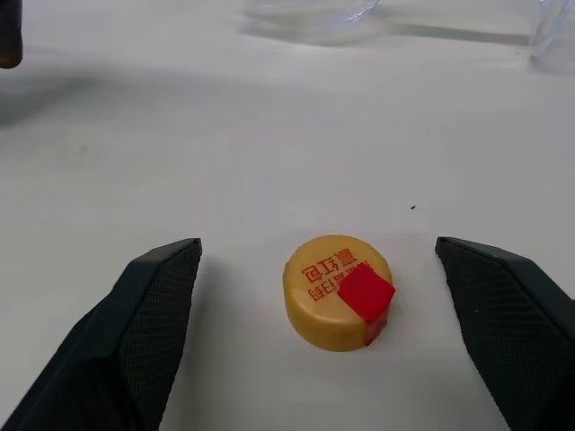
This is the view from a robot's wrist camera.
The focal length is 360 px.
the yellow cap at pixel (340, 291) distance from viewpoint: 9 centimeters
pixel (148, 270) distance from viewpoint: 7 centimeters
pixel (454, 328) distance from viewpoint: 10 centimeters
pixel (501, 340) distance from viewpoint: 7 centimeters
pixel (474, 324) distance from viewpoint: 8 centimeters
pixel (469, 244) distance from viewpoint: 9 centimeters
